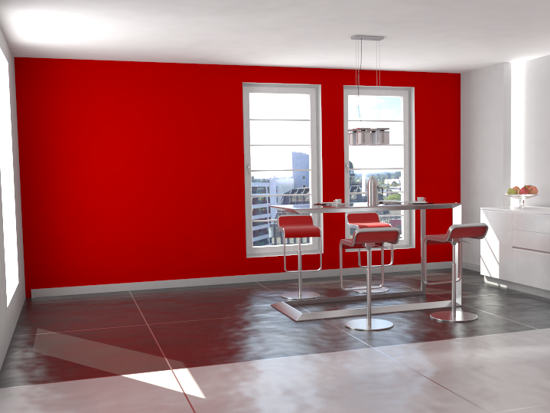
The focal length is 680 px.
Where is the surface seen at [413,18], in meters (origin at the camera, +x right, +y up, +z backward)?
(1.17, 1.59, -5.75)

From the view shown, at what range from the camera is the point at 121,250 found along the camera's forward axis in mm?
7821

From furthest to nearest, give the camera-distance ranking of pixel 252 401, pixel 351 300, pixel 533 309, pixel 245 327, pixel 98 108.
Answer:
pixel 98 108 > pixel 351 300 > pixel 533 309 > pixel 245 327 > pixel 252 401

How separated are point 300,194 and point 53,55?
326 centimetres

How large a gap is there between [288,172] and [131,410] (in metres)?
5.00

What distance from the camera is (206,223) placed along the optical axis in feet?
26.5

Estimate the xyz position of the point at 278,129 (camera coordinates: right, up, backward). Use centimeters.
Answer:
(5, 94, -842)

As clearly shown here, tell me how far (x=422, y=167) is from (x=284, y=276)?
2345 mm

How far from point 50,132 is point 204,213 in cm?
192

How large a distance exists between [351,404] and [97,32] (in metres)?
4.12

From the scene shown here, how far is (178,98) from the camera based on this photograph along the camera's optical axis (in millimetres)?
7935

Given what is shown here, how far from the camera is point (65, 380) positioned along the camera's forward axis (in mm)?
4438

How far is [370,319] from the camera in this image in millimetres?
5771

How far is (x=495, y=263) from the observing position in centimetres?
756

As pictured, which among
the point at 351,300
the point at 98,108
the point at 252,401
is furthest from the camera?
the point at 98,108

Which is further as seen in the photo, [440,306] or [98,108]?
[98,108]

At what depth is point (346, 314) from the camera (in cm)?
616

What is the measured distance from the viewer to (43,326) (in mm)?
6059

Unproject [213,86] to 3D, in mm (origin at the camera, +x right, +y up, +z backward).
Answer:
(-724, 1408, -8041)

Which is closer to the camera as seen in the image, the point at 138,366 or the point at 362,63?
the point at 138,366

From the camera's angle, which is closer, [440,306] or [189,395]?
[189,395]

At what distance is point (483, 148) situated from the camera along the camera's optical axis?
28.0 feet

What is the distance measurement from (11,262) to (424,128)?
525 centimetres
